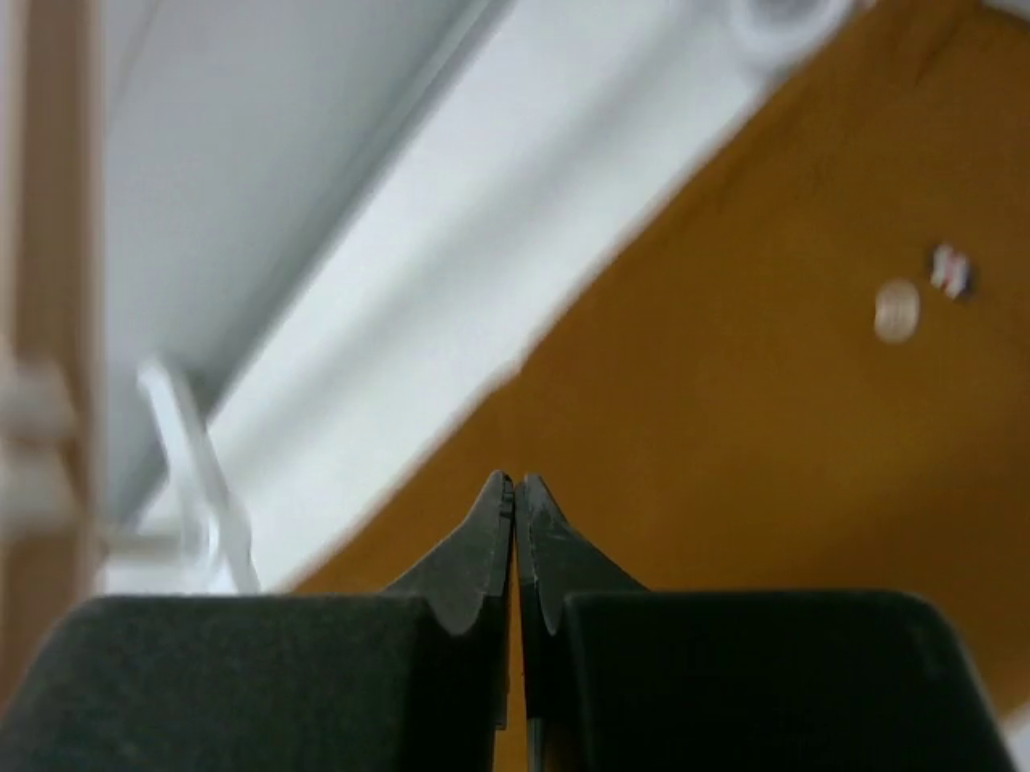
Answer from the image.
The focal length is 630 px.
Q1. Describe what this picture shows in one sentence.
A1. Two dark gripper jaws point toward a brown surface with a couple of small objects on it, beside a blurry white band and a pale grey area, with a white handle-like shape and a tan vertical strip on the left.

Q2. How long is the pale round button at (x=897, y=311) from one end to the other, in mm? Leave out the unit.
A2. 26

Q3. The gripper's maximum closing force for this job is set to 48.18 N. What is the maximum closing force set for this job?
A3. 48.18 N

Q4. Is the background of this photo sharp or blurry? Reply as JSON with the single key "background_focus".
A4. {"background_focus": "blurry"}

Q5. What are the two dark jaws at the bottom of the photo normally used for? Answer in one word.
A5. Gripping

